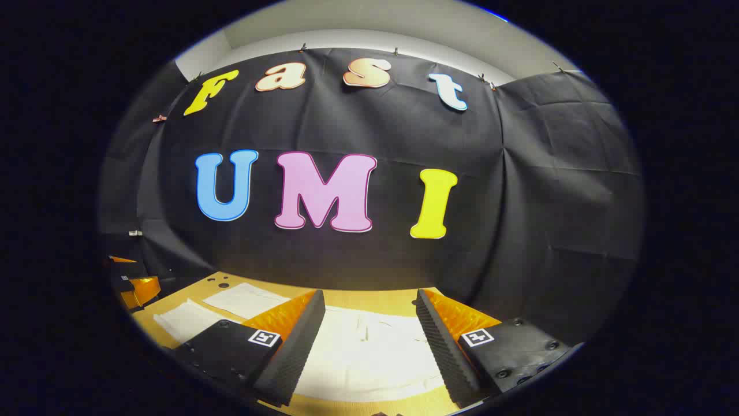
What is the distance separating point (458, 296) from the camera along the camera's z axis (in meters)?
0.667

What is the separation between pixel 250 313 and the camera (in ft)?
1.082
